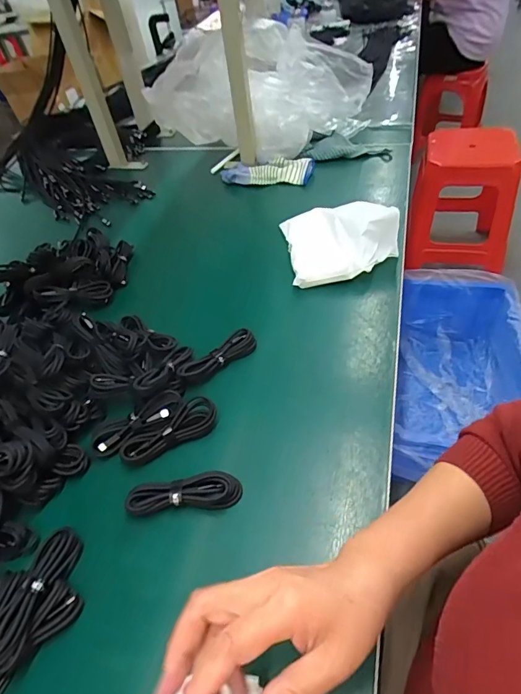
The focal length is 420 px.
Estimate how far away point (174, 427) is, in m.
0.453
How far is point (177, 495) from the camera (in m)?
0.414
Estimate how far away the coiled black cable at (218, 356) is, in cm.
53.8
